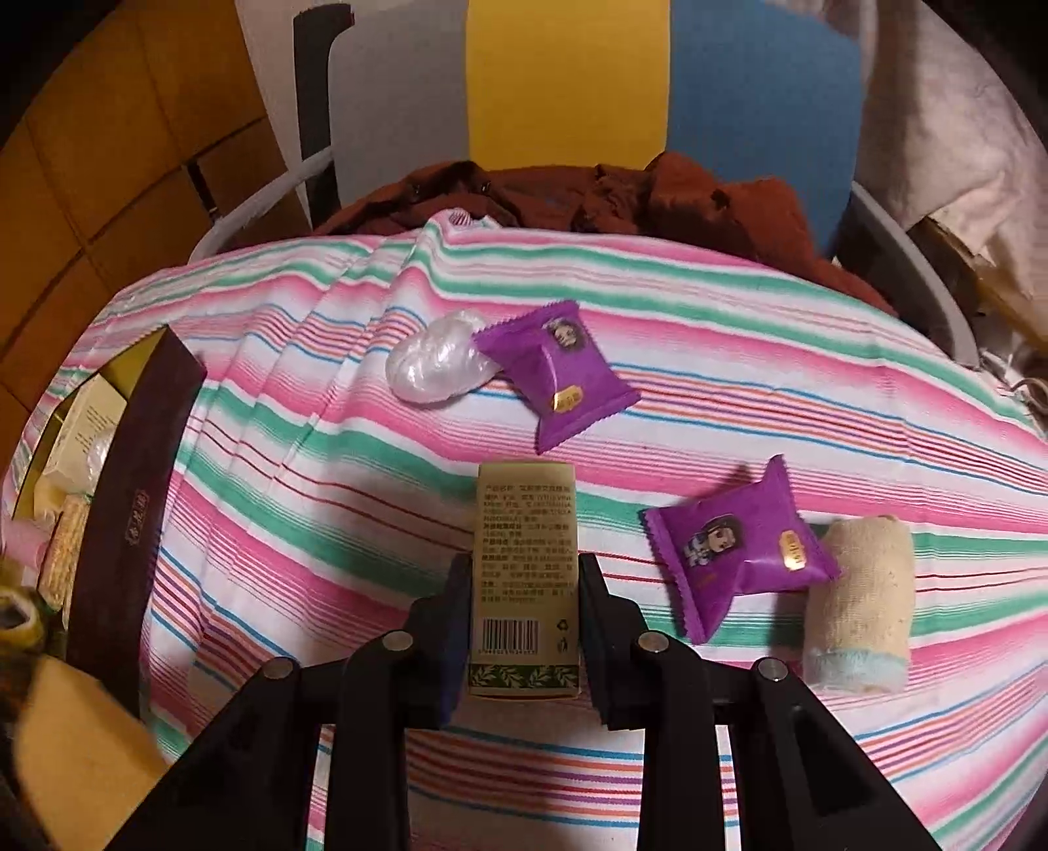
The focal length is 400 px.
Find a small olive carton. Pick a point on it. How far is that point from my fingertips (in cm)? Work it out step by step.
Where the fingertips would meet: pixel (525, 569), depth ≈ 12.9 cm
Small olive carton: pixel (525, 539), depth ≈ 10.9 cm
Ahead = object depth − fingertip depth = 10.9 − 12.9 = -2.0 cm
Right of the fingertips ≈ 0.0 cm
Down from the fingertips ≈ -1.4 cm
Total distance = √(ahead² + right² + down²) = √((-2.0)² + 0.0² + (-1.4)²) = 2.4 cm
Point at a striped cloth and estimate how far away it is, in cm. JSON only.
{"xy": [321, 501], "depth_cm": 16.1}
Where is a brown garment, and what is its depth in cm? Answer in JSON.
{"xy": [754, 220], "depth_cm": 23.7}
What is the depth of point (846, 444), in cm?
16.7
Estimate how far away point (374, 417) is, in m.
0.171
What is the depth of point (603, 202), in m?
0.476
